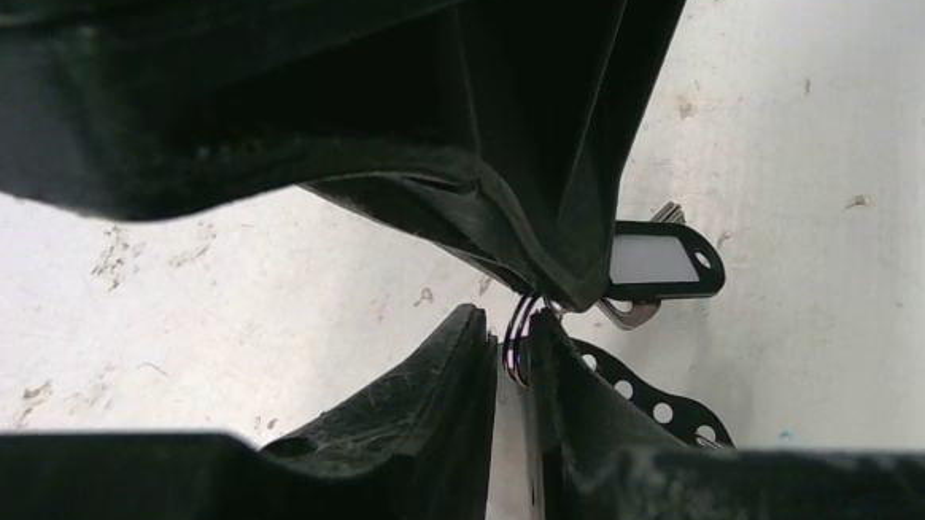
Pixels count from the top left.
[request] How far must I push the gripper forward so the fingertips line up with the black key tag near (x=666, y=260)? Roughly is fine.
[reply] 2 cm.
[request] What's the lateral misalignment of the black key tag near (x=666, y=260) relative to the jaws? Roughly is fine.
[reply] Right by 4 cm.
